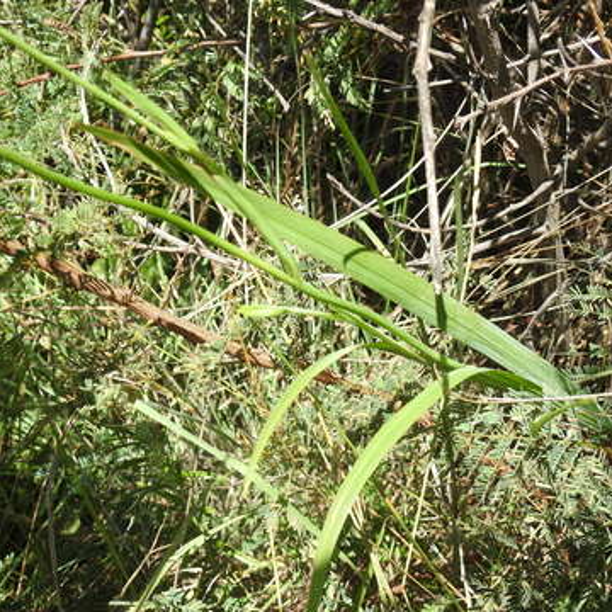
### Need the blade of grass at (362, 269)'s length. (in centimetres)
36.9 cm.

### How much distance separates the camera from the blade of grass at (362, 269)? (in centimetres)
101.0 cm.

